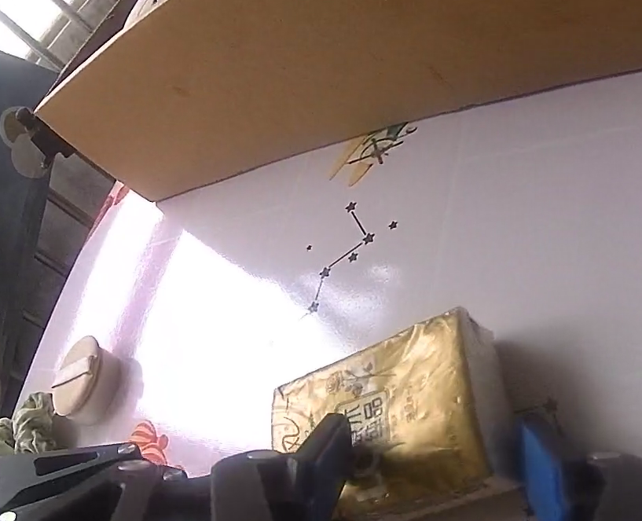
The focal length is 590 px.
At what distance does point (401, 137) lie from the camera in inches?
11.39

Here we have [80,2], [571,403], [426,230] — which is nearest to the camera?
[571,403]

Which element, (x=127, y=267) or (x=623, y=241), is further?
(x=127, y=267)

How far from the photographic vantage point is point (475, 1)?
0.209 m

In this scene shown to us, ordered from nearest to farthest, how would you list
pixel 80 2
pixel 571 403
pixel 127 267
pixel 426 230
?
pixel 571 403
pixel 426 230
pixel 127 267
pixel 80 2

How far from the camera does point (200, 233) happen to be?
379 mm

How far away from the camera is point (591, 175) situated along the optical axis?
0.675ft

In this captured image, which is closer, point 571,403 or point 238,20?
point 571,403

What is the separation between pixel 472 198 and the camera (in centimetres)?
23.9

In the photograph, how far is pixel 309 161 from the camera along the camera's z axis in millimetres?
331

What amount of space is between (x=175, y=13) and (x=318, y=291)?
148mm

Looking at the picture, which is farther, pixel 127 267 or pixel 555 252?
pixel 127 267

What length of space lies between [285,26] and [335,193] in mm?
91

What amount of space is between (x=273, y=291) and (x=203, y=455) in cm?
9.0

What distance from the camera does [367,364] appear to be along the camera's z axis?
163 mm

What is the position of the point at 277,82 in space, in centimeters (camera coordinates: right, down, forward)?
(-2.3, -8.8, 28.4)

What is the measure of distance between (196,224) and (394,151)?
16.1cm

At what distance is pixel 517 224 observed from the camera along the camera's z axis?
21.8 centimetres

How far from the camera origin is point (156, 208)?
1.471ft

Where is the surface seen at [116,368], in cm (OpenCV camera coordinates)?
(-13.6, 6.7, 36.8)

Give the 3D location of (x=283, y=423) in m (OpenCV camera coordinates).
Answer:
(-0.012, 0.048, 0.172)

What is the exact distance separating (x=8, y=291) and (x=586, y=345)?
5.172ft

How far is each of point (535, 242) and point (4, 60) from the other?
1.642m
